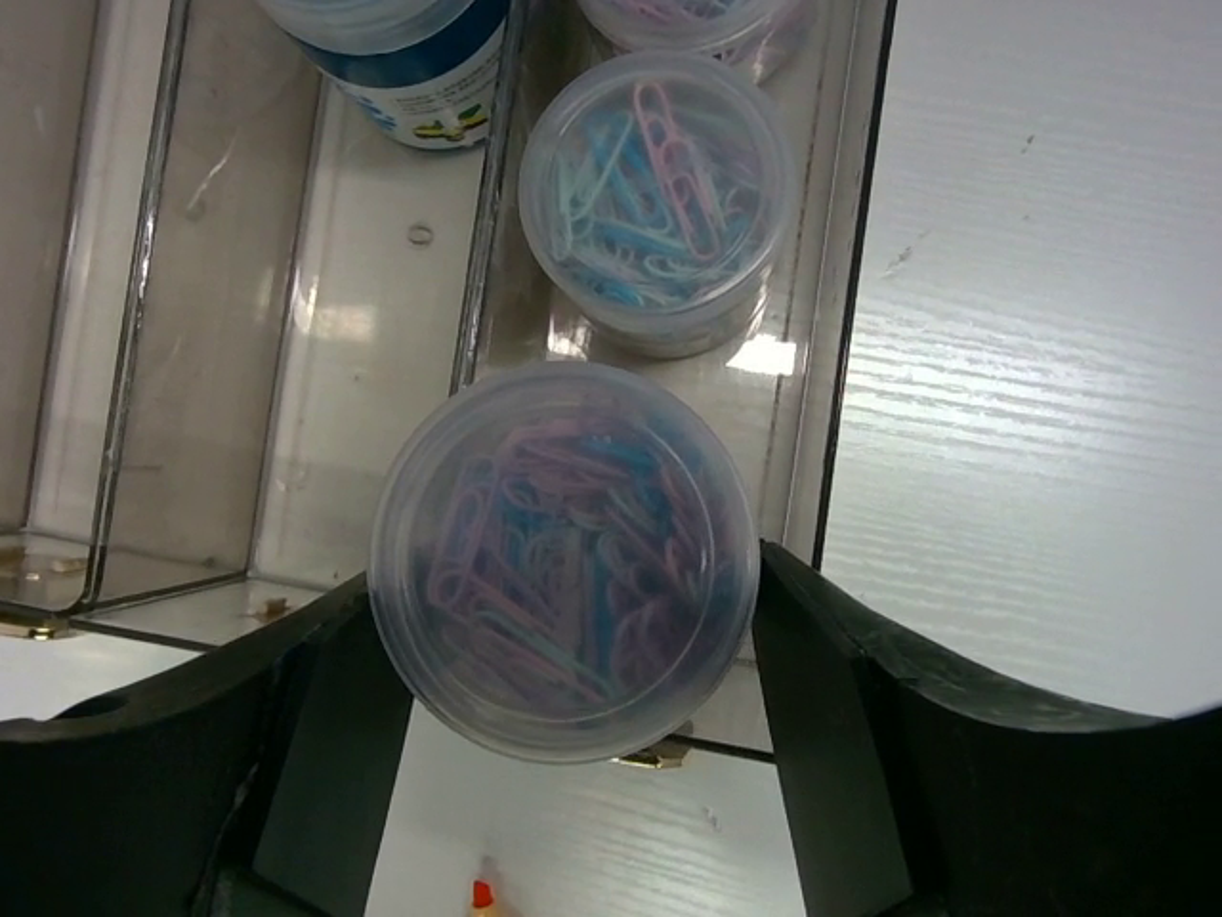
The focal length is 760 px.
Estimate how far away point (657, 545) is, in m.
0.113
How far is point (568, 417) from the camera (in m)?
0.114
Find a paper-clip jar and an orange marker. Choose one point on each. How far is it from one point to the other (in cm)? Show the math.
Paper-clip jar: pixel (564, 562), depth ~ 11.4 cm
Orange marker: pixel (482, 891), depth ~ 21.2 cm
Offset in the image plane ~ 11.0 cm
Depth offset = 21.2 - 11.4 = 9.8 cm
Distance = sqrt(offset in the image plane**2 + depth offset**2) = sqrt(11.0**2 + 9.8**2) = 14.7 cm
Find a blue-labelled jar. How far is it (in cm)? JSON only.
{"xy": [403, 65], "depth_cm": 17.5}
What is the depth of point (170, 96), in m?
0.167
